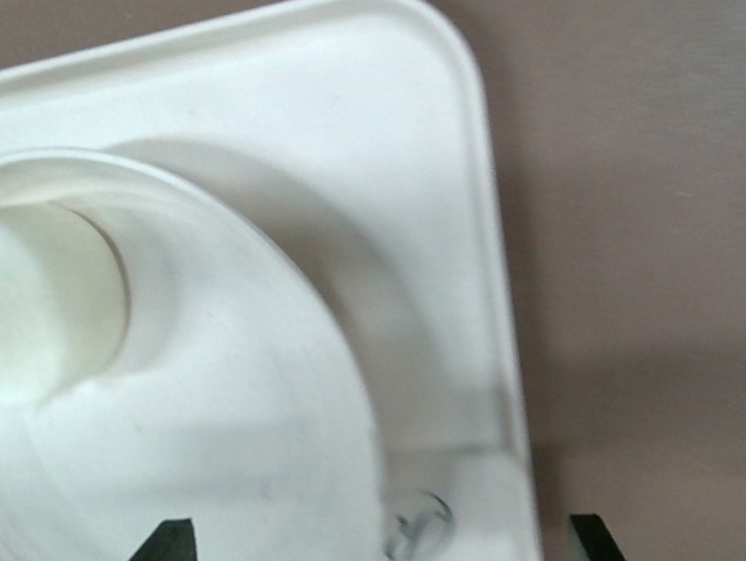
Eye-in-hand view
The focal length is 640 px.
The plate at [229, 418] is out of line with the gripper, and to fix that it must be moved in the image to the right.
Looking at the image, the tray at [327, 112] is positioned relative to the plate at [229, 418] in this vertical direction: up.
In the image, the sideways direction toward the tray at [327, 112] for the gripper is left.
